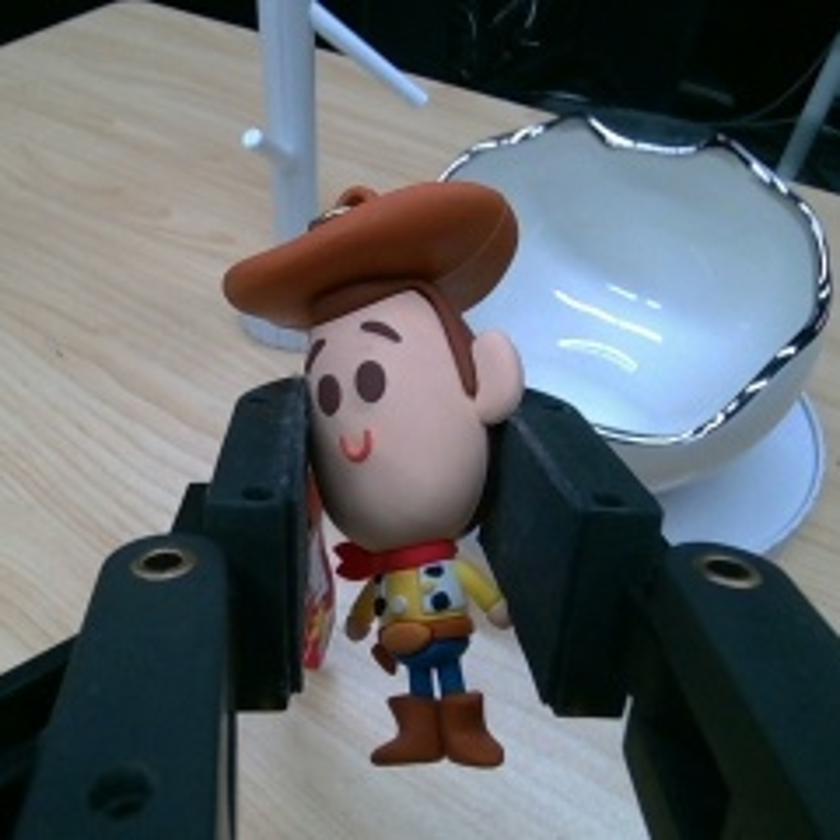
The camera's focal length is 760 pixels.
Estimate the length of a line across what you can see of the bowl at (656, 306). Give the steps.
Actual size ≈ 12.8 cm
Opposite edges: (495, 141), (792, 402)
Apparent size = √((792 - 495)² + (402 - 141)²) = 395 px
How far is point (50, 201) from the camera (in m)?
0.443
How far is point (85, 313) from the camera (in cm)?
37.0
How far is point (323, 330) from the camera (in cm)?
10.1
